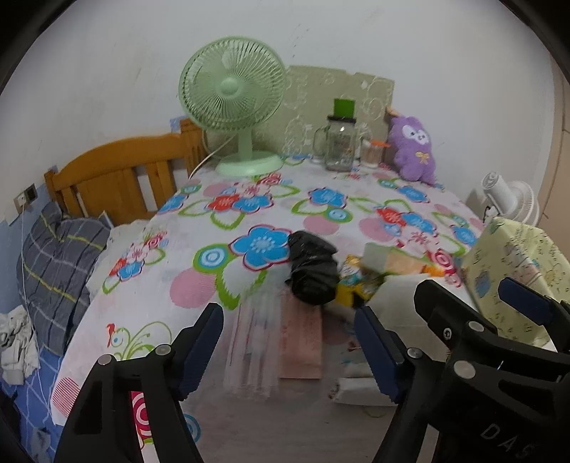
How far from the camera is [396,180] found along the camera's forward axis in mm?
497

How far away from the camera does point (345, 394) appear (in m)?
0.125

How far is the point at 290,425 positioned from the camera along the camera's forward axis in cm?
12.3

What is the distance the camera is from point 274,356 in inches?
6.26

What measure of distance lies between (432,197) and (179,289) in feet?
1.785

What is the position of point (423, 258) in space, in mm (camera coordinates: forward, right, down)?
(267, 192, 12)

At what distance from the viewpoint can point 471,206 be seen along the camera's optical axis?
69.3cm

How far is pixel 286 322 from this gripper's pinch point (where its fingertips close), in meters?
0.064

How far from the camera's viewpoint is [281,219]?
334 millimetres

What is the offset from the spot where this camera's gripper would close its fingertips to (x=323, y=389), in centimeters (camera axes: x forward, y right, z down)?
(1.5, 2.9, 7.6)

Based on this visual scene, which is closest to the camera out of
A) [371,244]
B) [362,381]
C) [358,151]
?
[362,381]

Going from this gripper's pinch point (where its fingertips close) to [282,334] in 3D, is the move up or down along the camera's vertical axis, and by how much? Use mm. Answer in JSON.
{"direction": "down", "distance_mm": 38}

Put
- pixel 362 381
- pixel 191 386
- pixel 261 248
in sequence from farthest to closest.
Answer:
pixel 261 248 → pixel 362 381 → pixel 191 386

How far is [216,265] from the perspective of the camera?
254mm

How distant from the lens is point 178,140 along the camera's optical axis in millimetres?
544

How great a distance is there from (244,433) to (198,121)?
0.499 meters

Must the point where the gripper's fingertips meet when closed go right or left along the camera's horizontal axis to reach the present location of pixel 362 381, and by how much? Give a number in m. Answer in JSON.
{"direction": "right", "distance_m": 0.054}

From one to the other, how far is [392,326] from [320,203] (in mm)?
275

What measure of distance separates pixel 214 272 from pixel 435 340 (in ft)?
0.772

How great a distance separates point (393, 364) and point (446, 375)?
1.02 inches

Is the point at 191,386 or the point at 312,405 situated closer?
the point at 191,386

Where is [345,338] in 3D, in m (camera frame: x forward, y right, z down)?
(0.182, 0.052, 0.081)

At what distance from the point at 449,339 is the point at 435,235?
318mm

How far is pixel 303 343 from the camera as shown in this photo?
170 mm

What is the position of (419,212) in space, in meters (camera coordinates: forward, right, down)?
(0.369, 0.257, -0.071)

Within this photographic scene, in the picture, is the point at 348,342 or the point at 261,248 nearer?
the point at 348,342
